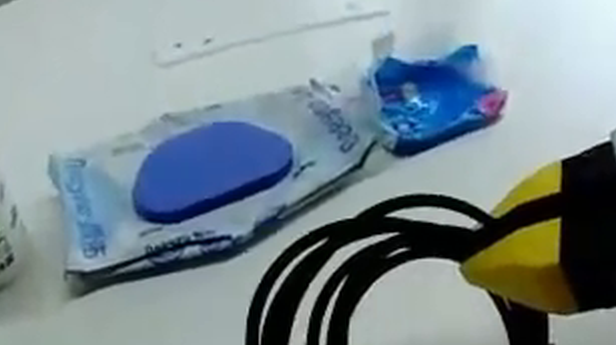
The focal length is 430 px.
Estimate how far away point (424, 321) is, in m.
0.209
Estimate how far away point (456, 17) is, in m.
0.497
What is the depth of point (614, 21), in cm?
56.5
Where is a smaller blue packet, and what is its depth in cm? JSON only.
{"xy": [434, 101], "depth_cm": 32.8}
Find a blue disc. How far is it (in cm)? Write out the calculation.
Location: (215, 165)
Edge pixels: (132, 196), (284, 138)
Size in the image = √((284 - 132)² + (196 - 138)²) = 163 px
True size ≈ 11.0 cm
Depth = focal length · true size / size in the image = 430 · 11.0 / 163 = 29.0 cm
